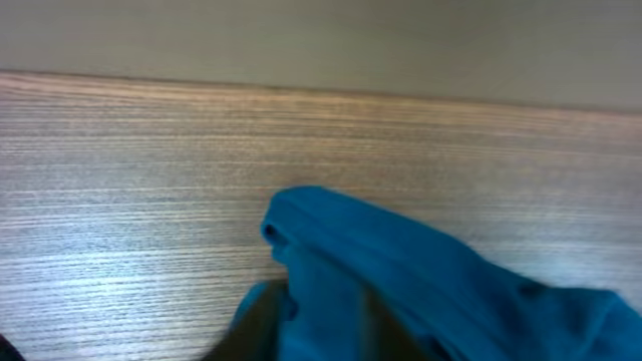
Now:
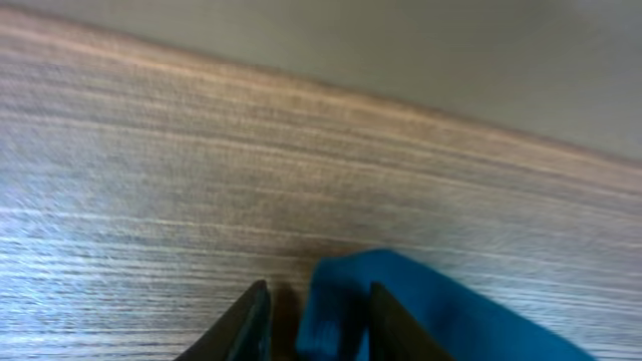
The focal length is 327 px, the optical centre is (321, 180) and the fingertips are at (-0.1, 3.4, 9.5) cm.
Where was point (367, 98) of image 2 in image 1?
[305, 92]
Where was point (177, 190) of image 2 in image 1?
[187, 168]
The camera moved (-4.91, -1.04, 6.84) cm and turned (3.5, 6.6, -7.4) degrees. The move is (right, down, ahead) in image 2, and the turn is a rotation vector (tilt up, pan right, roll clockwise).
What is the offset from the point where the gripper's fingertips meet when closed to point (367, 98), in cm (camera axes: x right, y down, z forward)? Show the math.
Match in image 1: (305, 92)
Lens distortion: small
Corrected for the turn = (305, 92) rotated by (-3.5, -6.6, 7.4) degrees = (278, 109)
Disparity in x = 278 - 367 = -89 px
Pixels from centre = 278 - 321 = -43 px
Depth = (focal length * move right - pixels from centre * move ahead) / disparity = (327 * (-4.91) - (-43) * 6.84) / (-89) = (-1605.57 - (-294.12)) / (-89) = -1311.45 / (-89) = 14.7 cm
Right of the camera = (x - centre x) * depth / focal length = (367 - 321) * 14.7 / 327 = 2.1 cm
Down from the camera = (y - centre y) * depth / focal length = (98 - 180) * 14.7 / 327 = -3.7 cm
From the fingertips = (right, down, depth) - fingertips = (2.1, -3.7, 14.7) - (-0.1, 3.4, 9.5) = (2.2, -7.1, 5.2) cm
If I closed now, would that point be between the fingertips? no
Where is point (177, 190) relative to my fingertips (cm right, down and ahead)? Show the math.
Match in image 1: (187, 168)
Lens distortion: small
Corrected for the turn = (187, 168) rotated by (-3.5, -6.6, 7.4) degrees = (143, 167)
Disparity in x = 143 - 177 = -34 px
Pixels from centre = 143 - 321 = -178 px
Depth = (focal length * move right - pixels from centre * move ahead) / disparity = (327 * (-4.91) - (-178) * 6.84) / (-34) = (-1605.57 - (-1217.52)) / (-34) = -388.05 / (-34) = 11.4 cm
Right of the camera = (x - centre x) * depth / focal length = (177 - 321) * 11.4 / 327 = -5.0 cm
Down from the camera = (y - centre y) * depth / focal length = (190 - 180) * 11.4 / 327 = 0.3 cm
From the fingertips = (right, down, depth) - fingertips = (-5.0, 0.3, 11.4) - (-0.1, 3.4, 9.5) = (-4.9, -3.1, 1.9) cm
If I closed now, would that point be between the fingertips? no
